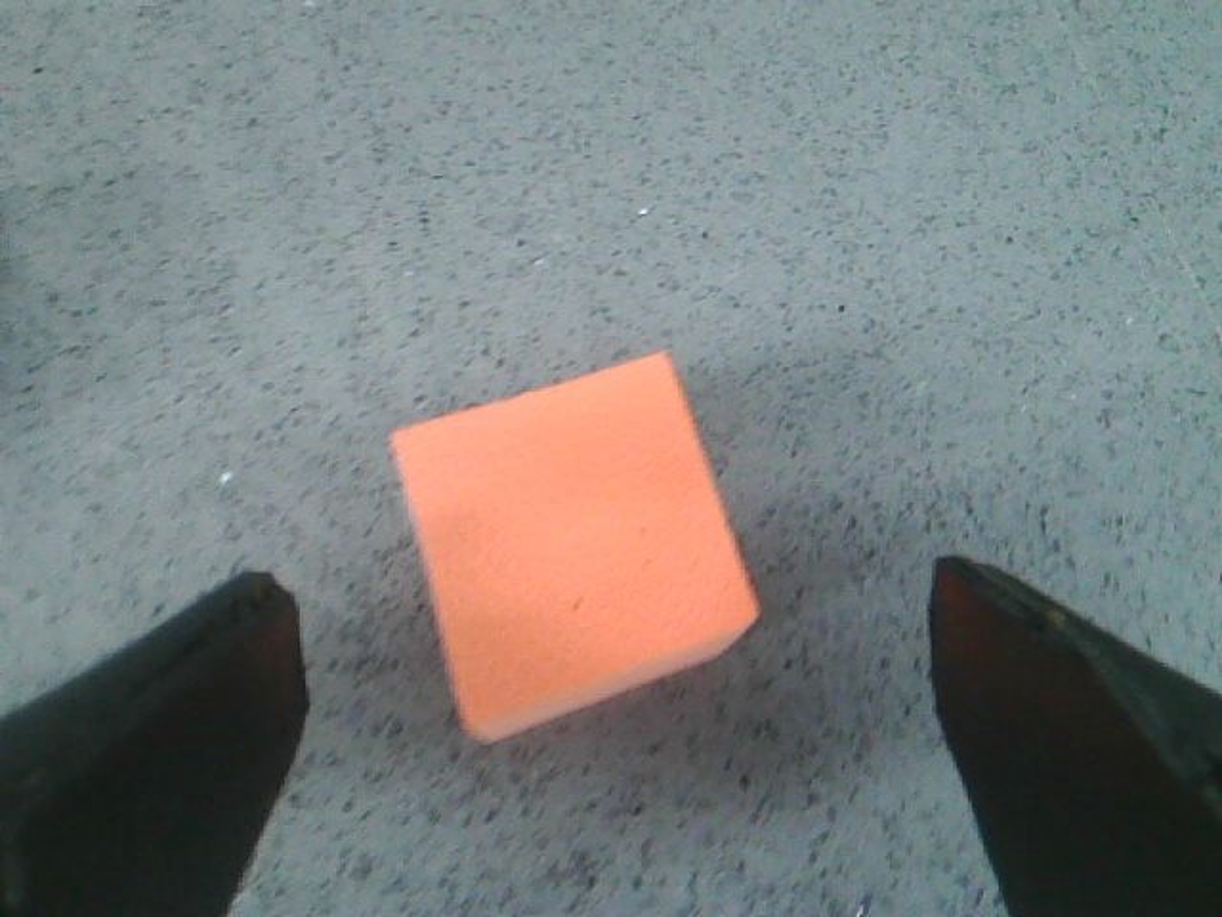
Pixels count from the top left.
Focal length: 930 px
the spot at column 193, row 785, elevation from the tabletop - 15 cm
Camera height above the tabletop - 24 cm
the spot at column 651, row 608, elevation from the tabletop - 6 cm
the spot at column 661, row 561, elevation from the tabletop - 6 cm
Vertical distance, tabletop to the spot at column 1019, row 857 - 14 cm
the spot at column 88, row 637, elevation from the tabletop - 0 cm
